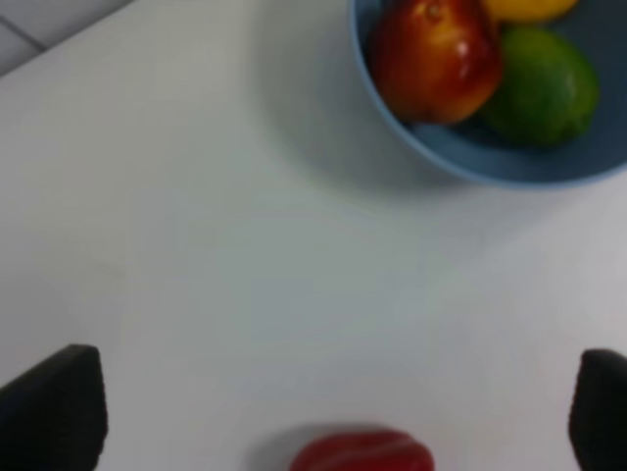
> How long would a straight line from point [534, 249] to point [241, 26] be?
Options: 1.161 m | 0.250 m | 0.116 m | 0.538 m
0.250 m
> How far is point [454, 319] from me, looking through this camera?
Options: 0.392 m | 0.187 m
0.392 m
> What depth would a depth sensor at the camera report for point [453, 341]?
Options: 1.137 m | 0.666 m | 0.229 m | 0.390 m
0.390 m
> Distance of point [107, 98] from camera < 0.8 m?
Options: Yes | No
Yes
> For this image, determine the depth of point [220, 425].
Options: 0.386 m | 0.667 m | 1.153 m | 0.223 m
0.386 m
